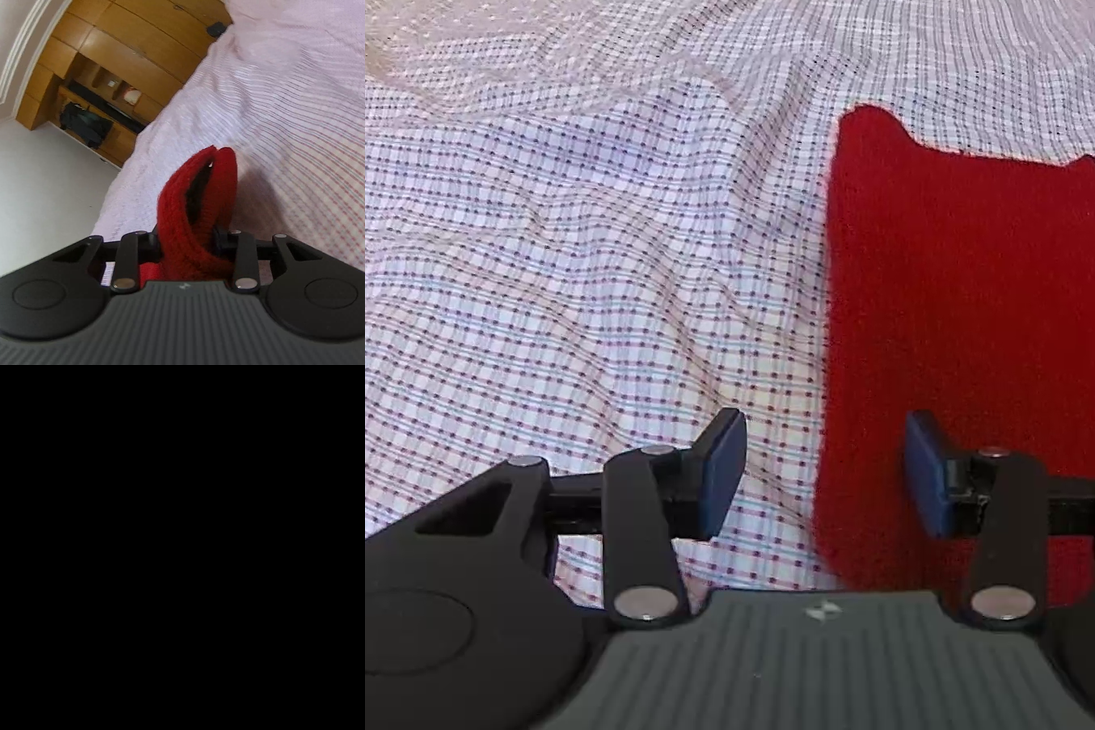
Q1. closest to cam between point (468,522) and point (596,332)? Return JSON.
A1. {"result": "point (468,522)"}

Q2. Length of the straight line joining the pink checked bedspread at (503,277) and point (894,7)? Answer in mm. Return JSON.
A2. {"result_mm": 351}

Q3. Say the depth of point (794,327). Answer in mm. Return JSON.
A3. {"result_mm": 235}

Q4. At what distance from the camera does point (483,456) appear? Answer in mm. Return JSON.
A4. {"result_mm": 210}

Q5. Range to point (468,362)? Answer in mm. Return JSON.
A5. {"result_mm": 231}

